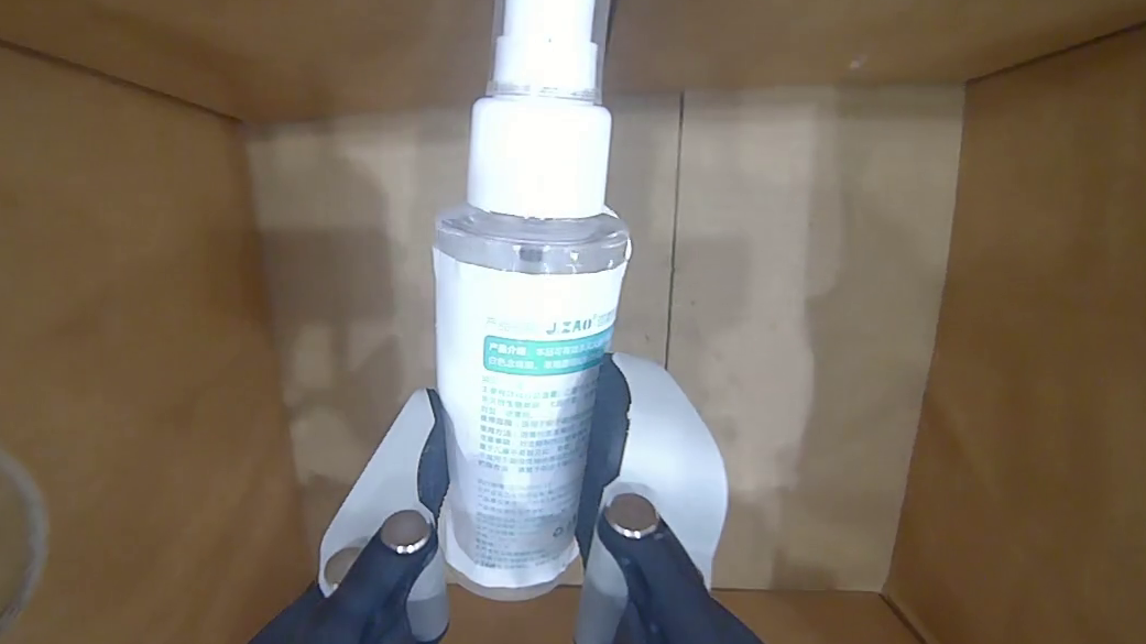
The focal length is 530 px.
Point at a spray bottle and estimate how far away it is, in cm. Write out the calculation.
Position in the image: (528, 357)
Edge pixels: (436, 233), (625, 266)
Apparent size = √((625 - 436)² + (266 - 233)²) = 192 px
True size ≈ 3.8 cm
Depth = focal length × true size / apparent size = 530 × 3.8 / 192 = 10.5 cm
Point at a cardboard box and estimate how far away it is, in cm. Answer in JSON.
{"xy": [57, 336], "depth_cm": 13.6}
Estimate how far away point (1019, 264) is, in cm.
16.8
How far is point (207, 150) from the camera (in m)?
0.19
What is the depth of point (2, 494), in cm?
12.1
